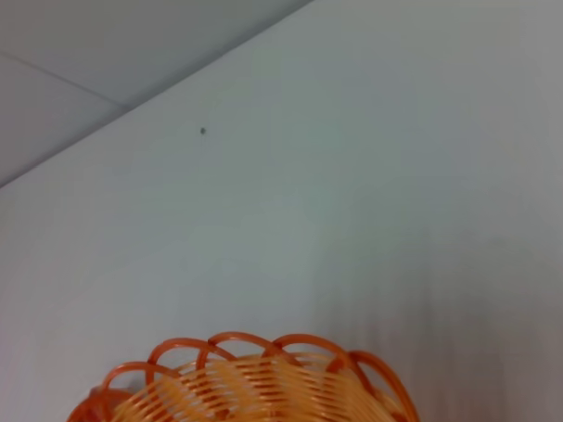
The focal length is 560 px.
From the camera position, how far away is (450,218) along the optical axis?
26.0cm

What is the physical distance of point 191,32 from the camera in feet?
1.378

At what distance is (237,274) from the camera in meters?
0.355

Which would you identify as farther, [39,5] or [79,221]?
[79,221]

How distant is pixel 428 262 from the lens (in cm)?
26.2

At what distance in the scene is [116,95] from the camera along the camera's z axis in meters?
0.504

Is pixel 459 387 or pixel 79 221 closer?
pixel 459 387

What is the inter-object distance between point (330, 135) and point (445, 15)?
88 millimetres

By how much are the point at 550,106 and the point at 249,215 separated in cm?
18.7

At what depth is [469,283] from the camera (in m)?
0.245

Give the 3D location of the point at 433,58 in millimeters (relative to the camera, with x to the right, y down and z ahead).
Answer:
(79, -79, 293)

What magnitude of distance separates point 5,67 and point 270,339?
32.8 centimetres

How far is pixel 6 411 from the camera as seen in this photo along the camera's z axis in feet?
1.745

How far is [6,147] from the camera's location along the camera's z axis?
608 mm

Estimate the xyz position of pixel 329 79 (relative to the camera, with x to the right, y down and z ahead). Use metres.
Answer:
(0.029, -0.081, 0.343)

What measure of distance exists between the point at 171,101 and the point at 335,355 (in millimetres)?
280

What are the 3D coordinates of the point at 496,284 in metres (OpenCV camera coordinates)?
(0.091, 0.031, 0.237)

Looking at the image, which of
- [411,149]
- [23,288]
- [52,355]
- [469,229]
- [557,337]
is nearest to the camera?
[557,337]

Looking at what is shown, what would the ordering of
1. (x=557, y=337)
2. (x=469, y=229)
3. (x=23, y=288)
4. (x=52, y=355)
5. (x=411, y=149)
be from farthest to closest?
(x=23, y=288) → (x=52, y=355) → (x=411, y=149) → (x=469, y=229) → (x=557, y=337)

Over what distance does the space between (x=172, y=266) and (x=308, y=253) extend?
0.428 ft

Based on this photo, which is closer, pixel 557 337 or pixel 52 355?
pixel 557 337

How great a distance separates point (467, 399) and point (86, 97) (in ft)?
1.363

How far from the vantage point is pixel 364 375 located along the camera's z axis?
267 millimetres
